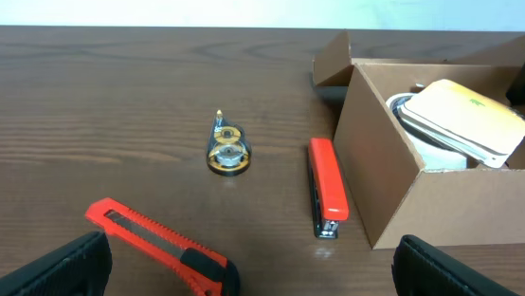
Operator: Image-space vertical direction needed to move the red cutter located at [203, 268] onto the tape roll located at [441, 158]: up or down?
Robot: Up.
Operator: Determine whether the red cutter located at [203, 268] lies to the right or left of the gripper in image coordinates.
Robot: Left.
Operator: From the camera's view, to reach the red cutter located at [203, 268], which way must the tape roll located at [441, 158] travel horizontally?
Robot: Left.
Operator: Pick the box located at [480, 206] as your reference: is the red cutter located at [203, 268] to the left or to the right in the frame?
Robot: Left.
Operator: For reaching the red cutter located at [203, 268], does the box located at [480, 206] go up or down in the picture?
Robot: Down.
